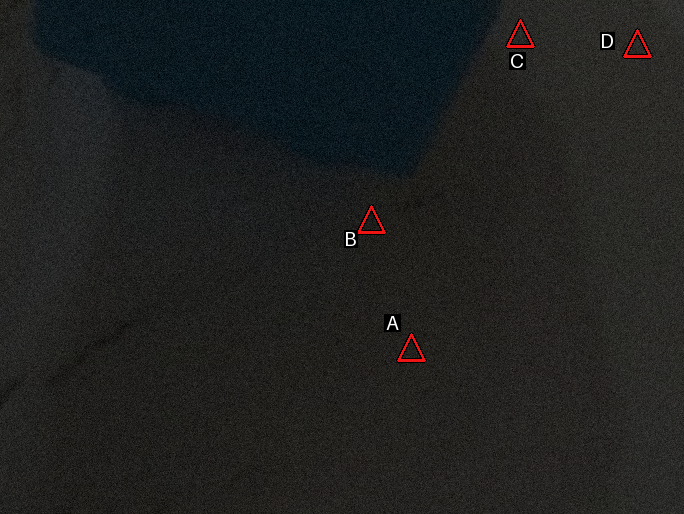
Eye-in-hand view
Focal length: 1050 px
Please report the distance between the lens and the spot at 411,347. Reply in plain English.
I'd say 3.2 in.
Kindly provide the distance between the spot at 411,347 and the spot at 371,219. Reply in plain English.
roughly 0.5 in
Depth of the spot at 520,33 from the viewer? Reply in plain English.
Roughly 4.1 in from the viewpoint.
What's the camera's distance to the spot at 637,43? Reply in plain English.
It's about 4.3 in away.
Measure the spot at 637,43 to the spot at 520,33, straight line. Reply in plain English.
Best guess: 0.5 in.
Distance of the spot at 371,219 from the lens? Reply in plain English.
Roughly 3.4 in from the viewpoint.
